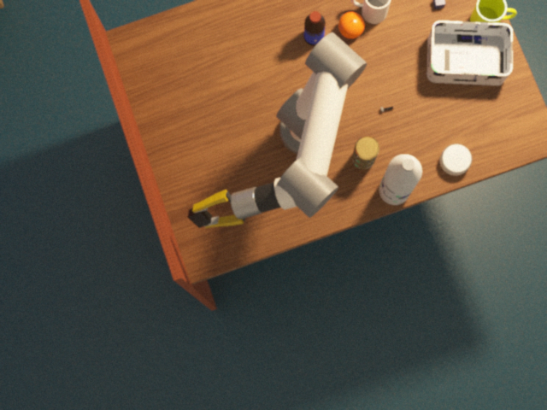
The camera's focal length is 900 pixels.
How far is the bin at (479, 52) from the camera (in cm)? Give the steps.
Physical size ≈ 23.7 cm
Edge pixels: (427, 51), (512, 54)
Size in pixels = √((512 − 427)² + (54 − 51)²) = 85 px
Distance = focal length × physical size ÷ size in pixels = 900 × 23.7 ÷ 85 = 250.9 cm
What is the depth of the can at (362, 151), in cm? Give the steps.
Physical size ≈ 6.4 cm
Edge pixels: (354, 148), (376, 156)
Size in pixels = √((376 − 354)² + (156 − 148)²) = 23 px
Distance = focal length × physical size ÷ size in pixels = 900 × 6.4 ÷ 23 = 250.4 cm
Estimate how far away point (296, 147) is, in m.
2.528
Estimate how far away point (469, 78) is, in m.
2.537
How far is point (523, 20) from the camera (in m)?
3.504
